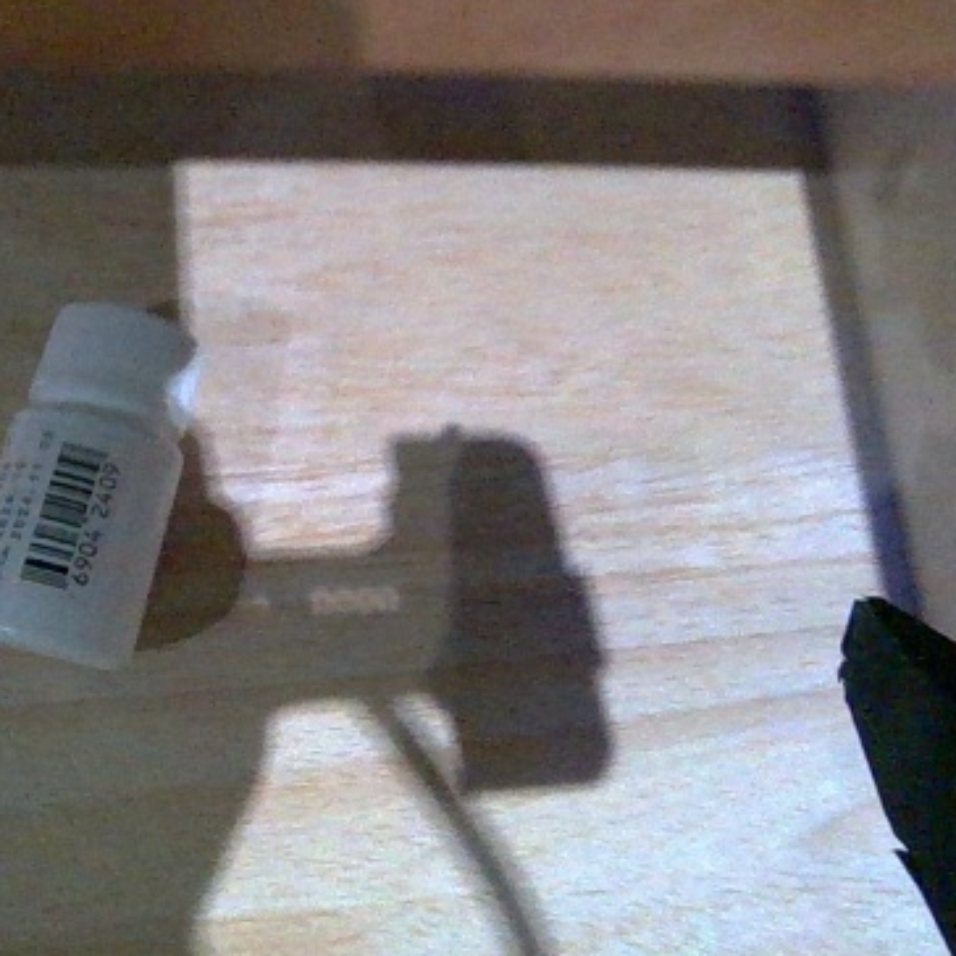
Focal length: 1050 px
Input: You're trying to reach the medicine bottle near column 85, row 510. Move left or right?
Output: left
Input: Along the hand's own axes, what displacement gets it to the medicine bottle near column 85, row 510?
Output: left: 0.044m; down: 0.023m; forward: 0.053m
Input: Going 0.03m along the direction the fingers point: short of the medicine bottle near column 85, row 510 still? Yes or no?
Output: yes
